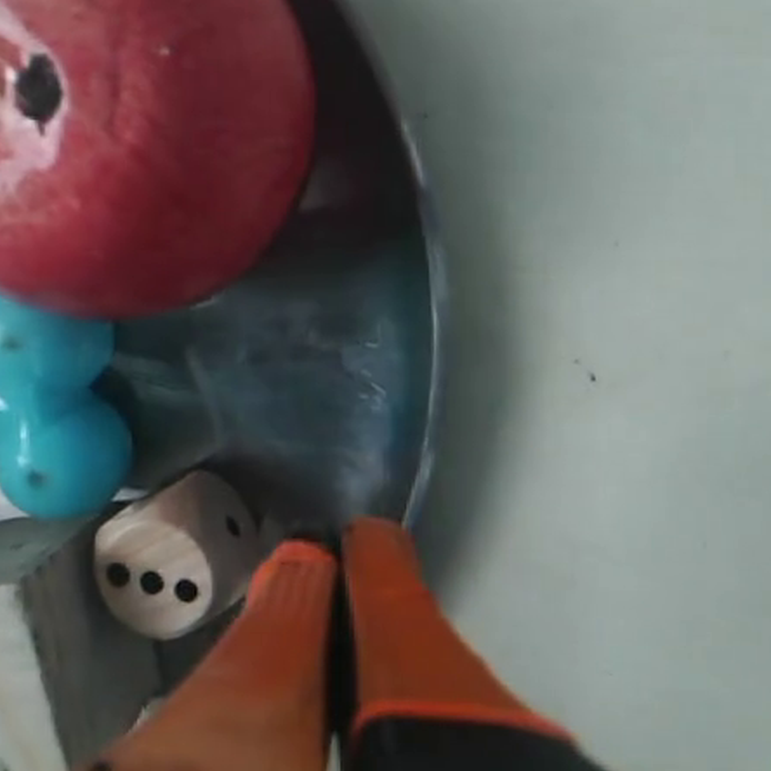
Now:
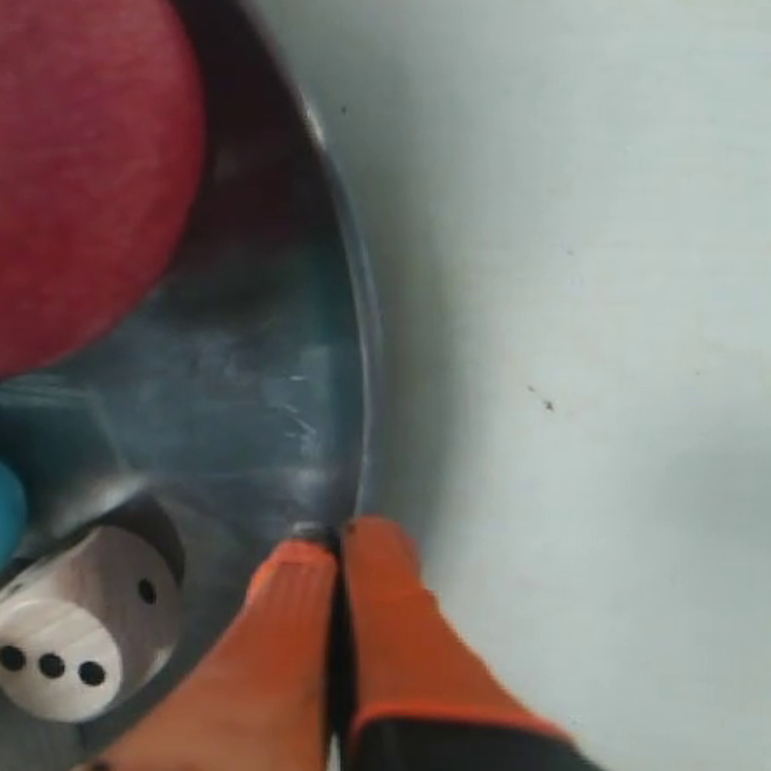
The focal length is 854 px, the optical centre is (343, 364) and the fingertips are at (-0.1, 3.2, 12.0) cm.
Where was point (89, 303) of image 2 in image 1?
[225, 249]
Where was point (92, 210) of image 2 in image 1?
[235, 173]
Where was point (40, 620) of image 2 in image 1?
[146, 540]
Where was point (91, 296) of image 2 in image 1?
[227, 244]
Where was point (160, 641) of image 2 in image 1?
[243, 571]
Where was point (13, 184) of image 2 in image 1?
[184, 145]
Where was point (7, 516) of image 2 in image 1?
[118, 457]
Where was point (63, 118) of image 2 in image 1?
[222, 97]
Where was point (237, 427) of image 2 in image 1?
[318, 388]
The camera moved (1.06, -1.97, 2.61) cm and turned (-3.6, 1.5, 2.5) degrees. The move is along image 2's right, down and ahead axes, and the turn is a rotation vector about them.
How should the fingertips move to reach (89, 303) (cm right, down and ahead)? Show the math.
Same point in image 1: (225, 249)
Lens distortion: small
Without the rotation = (225, 249) rotated by (3.6, -1.5, -2.5) degrees = (195, 199)
Shift in x = 195 - 89 = 106 px
Pixels from centre = 195 - 343 = -148 px
Depth = (focal length * move right - pixels from centre * move ahead) / shift = (854 * 1.06 - (-148) * 2.61) / 106 = (905.24 - (-386.28)) / 106 = 1291.52 / 106 = 12.2 cm
Right of the camera = (x - centre x) * depth / focal length = (89 - 343) * 12.2 / 854 = -3.6 cm
Down from the camera = (y - centre y) * depth / focal length = (303 - 364) * 12.2 / 854 = -0.9 cm
Offset = (right, down, depth) - fingertips = (-3.6, -0.9, 12.2) - (-0.1, 3.2, 12.0) = (-3.5, -4.1, 0.2) cm
Is that point where the fingertips would close? no
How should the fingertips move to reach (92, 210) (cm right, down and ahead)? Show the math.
Same point in image 1: (235, 173)
Lens distortion: small
Without the rotation = (235, 173) rotated by (3.6, -1.5, -2.5) degrees = (201, 120)
Shift in x = 201 - 92 = 109 px
Pixels from centre = 201 - 343 = -142 px
Depth = (focal length * move right - pixels from centre * move ahead) / shift = (854 * 1.06 - (-142) * 2.61) / 109 = (905.24 - (-370.62)) / 109 = 1275.86 / 109 = 11.7 cm
Right of the camera = (x - centre x) * depth / focal length = (92 - 343) * 11.7 / 854 = -3.4 cm
Down from the camera = (y - centre y) * depth / focal length = (210 - 364) * 11.7 / 854 = -2.1 cm
Offset = (right, down, depth) - fingertips = (-3.4, -2.1, 11.7) - (-0.1, 3.2, 12.0) = (-3.3, -5.3, -0.3) cm
Is that point where the fingertips would close? no
